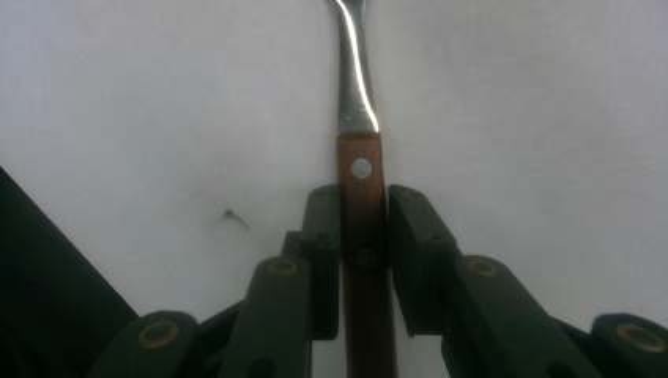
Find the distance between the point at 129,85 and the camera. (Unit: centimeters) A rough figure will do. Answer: 11
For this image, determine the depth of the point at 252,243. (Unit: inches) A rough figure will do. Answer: 4
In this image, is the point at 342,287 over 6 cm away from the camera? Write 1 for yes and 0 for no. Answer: 1
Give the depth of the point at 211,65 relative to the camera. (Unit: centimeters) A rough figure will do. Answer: 11
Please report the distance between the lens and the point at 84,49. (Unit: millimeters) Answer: 108
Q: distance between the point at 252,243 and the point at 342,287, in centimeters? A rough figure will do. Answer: 4
